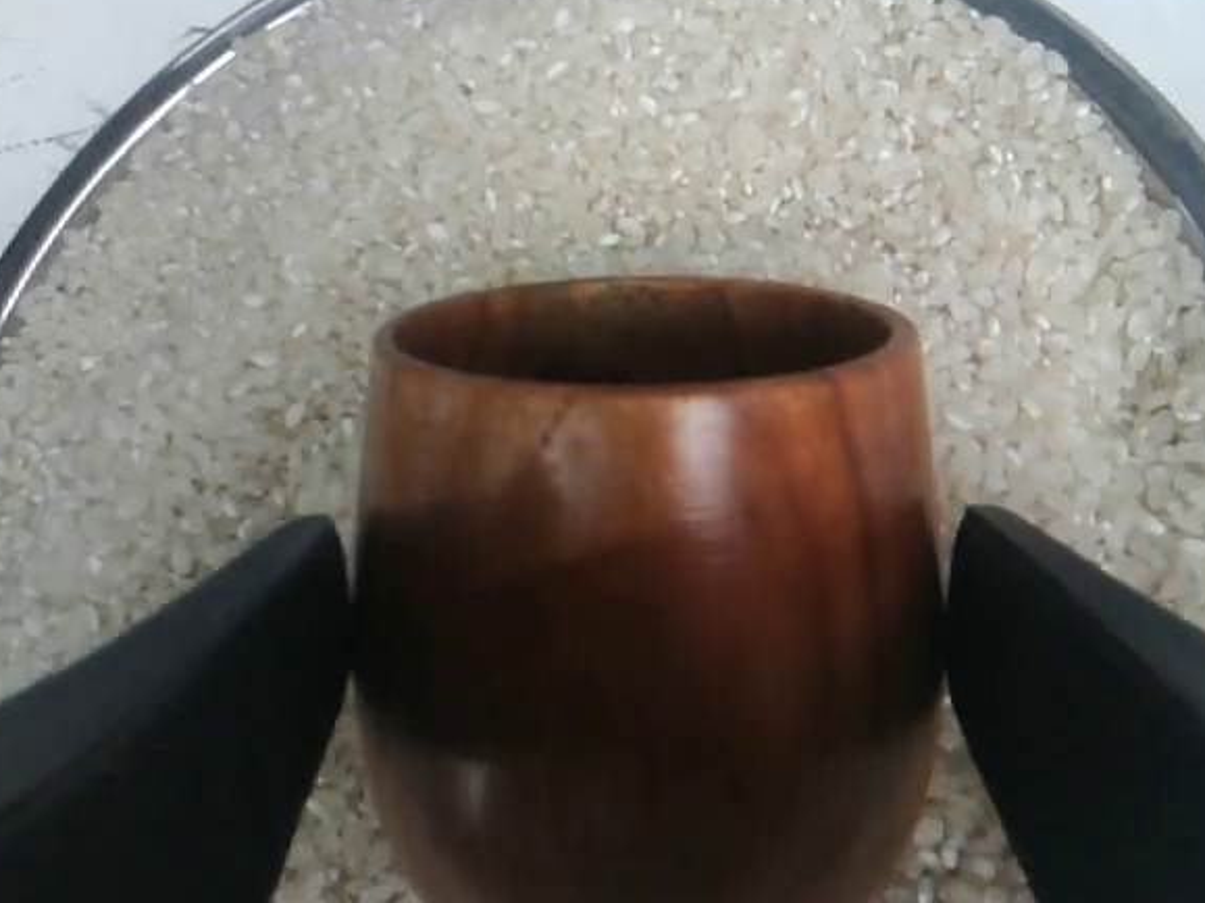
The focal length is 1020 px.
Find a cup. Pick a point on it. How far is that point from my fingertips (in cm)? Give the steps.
Where the fingertips would meet: at (647, 650), depth ~ 12.0 cm
Cup: at (646, 531), depth ~ 9.1 cm
Ahead = object depth - fingertip depth = 9.1 - 12.0 = -2.9 cm
Right of the fingertips ~ 0.0 cm
Down from the fingertips ~ -1.9 cm
Distance = sqrt(ahead**2 + right**2 + down**2) = sqrt((-2.9)**2 + 0.0**2 + (-1.9)**2) = 3.5 cm
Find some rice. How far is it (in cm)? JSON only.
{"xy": [656, 113], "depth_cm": 17.3}
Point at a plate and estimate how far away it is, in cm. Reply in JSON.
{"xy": [94, 155], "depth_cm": 20.2}
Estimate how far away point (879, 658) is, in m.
0.10
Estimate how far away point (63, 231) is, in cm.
19.8
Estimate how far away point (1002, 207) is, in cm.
15.8
